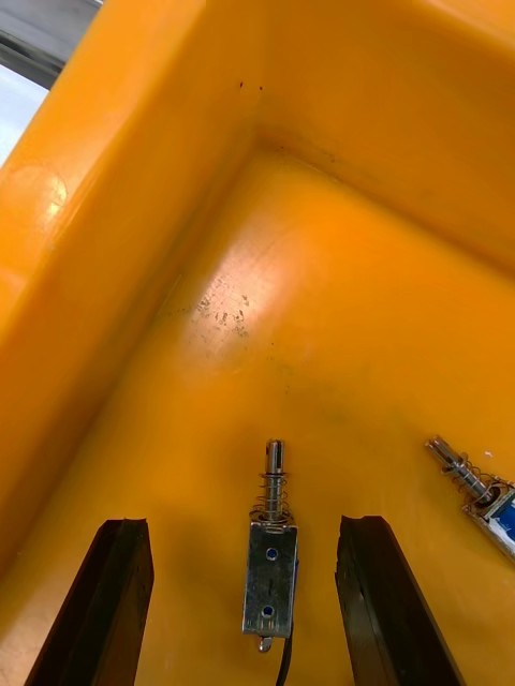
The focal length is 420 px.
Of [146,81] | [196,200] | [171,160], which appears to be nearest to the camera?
[146,81]

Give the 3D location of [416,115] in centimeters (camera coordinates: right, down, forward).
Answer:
(4.0, -5.2, 9.9)

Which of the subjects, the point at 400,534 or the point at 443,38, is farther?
the point at 400,534

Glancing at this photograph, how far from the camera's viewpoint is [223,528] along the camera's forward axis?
0.436 ft

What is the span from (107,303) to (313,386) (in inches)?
2.72

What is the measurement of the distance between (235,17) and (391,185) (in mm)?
67

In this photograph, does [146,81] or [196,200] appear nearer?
[146,81]

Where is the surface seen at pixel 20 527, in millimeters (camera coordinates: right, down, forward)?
(-68, 59, 125)

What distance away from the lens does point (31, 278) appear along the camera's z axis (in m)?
0.07

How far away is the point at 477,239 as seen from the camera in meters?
0.13

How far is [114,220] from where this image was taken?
0.281ft

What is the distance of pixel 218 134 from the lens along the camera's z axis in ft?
0.37

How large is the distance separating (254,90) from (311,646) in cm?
16.6

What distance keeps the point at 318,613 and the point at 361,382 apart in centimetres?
7.4

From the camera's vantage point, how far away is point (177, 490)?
0.13 metres

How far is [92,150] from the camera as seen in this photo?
74mm

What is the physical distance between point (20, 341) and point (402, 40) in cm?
9.5

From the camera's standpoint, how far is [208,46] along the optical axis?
0.08 meters

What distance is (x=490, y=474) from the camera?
0.435ft

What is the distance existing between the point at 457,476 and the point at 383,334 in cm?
4.9

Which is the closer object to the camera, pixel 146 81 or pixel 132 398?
pixel 146 81

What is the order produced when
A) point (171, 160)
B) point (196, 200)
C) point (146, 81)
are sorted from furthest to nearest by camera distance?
point (196, 200) → point (171, 160) → point (146, 81)

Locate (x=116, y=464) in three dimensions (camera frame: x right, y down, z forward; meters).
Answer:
(-0.042, 0.042, 0.135)
